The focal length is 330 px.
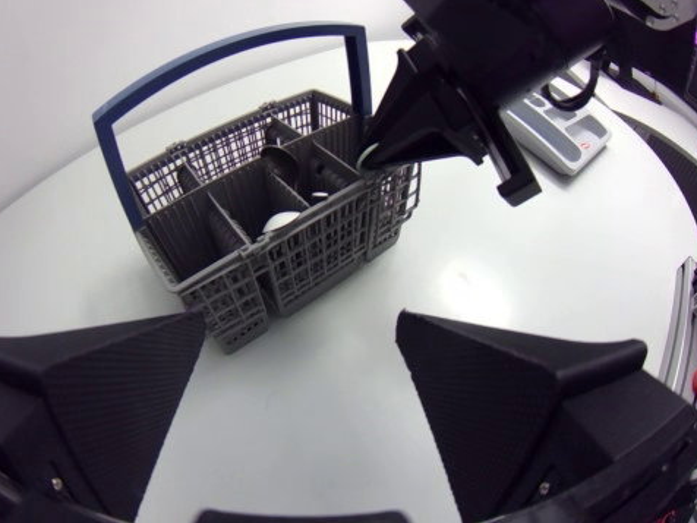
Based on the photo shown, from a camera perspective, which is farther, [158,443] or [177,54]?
[177,54]

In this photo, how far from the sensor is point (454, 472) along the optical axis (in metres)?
0.079

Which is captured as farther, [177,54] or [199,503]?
[177,54]

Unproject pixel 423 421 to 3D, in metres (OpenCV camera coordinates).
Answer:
(0.065, 0.130, 0.245)

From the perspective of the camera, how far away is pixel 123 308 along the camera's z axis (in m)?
0.287

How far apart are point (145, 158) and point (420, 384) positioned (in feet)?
1.691

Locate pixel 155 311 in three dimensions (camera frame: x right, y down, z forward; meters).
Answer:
(-0.190, 0.053, 0.289)

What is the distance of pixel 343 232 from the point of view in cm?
26.0

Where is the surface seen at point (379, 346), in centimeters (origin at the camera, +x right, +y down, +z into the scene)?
(2.9, 7.4, 28.4)

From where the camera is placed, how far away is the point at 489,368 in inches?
2.71

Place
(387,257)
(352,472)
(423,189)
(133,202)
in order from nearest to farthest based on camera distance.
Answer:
(133,202), (352,472), (387,257), (423,189)

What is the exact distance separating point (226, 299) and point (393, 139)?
0.153 m

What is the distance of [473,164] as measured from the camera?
43.6 cm

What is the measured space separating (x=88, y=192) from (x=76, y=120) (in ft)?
0.584

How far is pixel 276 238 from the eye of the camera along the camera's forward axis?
207 mm

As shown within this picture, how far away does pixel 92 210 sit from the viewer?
0.368 metres

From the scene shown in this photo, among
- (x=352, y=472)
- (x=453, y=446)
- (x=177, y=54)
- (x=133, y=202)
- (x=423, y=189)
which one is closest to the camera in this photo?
(x=453, y=446)

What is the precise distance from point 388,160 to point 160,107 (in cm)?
55.9

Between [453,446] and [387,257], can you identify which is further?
[387,257]

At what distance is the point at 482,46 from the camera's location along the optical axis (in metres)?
0.135

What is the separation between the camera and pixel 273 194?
274 mm

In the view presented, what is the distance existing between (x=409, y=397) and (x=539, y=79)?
245 mm

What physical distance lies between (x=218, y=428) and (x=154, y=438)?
189mm
